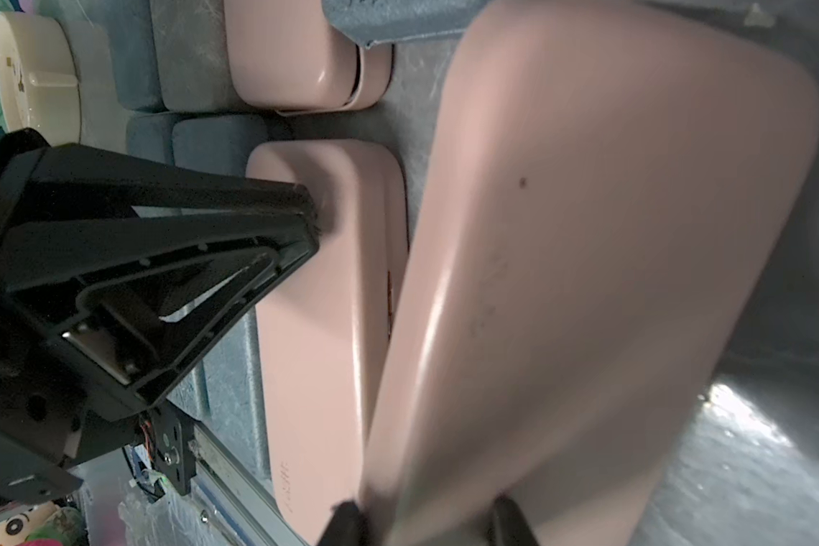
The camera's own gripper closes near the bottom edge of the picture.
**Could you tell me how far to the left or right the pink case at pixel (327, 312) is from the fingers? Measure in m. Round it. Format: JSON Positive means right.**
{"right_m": -0.03}

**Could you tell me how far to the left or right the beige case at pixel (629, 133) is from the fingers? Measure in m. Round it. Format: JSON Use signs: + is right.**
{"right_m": 0.03}

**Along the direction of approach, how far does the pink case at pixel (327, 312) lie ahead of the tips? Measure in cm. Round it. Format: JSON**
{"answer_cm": 9}

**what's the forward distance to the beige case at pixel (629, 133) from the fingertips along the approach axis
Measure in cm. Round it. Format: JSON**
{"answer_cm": 1}

